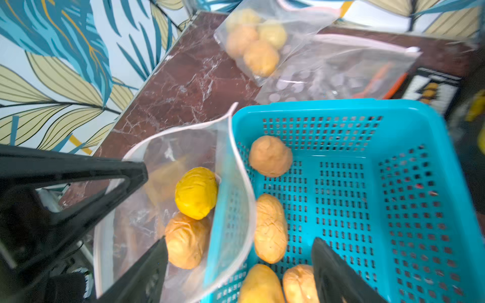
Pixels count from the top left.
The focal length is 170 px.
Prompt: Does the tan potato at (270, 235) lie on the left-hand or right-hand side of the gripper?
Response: Pretty sure it's right.

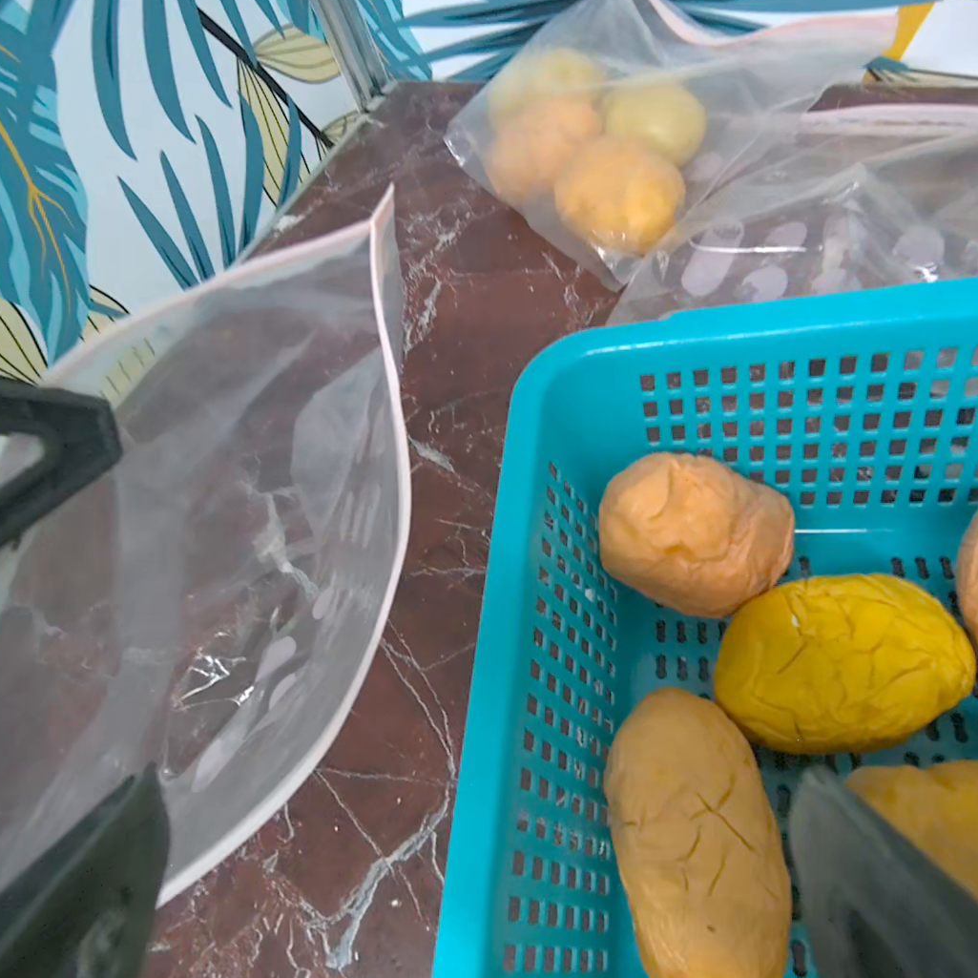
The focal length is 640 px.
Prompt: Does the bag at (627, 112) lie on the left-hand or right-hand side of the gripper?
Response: Pretty sure it's right.

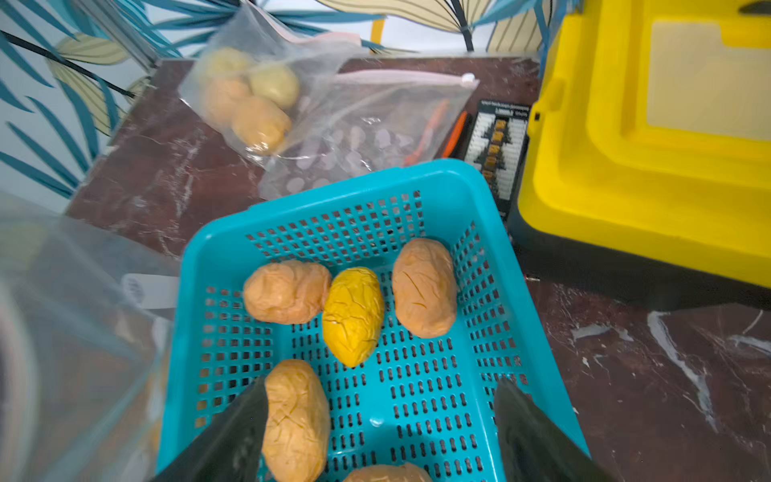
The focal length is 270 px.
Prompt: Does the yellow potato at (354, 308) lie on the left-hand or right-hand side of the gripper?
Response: Pretty sure it's left.

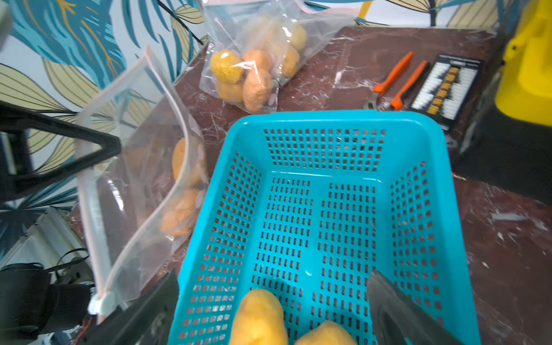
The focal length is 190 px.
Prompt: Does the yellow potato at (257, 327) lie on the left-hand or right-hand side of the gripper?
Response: Pretty sure it's left.

